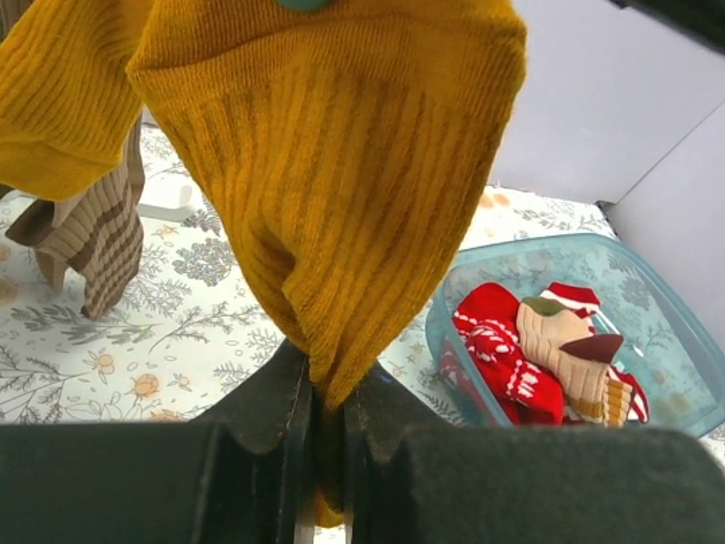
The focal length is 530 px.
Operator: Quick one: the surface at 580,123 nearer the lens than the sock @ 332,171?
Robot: No
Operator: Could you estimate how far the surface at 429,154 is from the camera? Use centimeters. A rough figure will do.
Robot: 9 cm
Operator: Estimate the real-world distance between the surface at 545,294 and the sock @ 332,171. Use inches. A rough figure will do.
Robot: 24 in
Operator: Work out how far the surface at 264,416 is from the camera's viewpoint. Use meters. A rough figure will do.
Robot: 0.08 m
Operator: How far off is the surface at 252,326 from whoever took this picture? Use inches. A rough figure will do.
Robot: 19 in
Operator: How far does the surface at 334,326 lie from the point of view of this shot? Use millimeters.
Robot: 96 mm
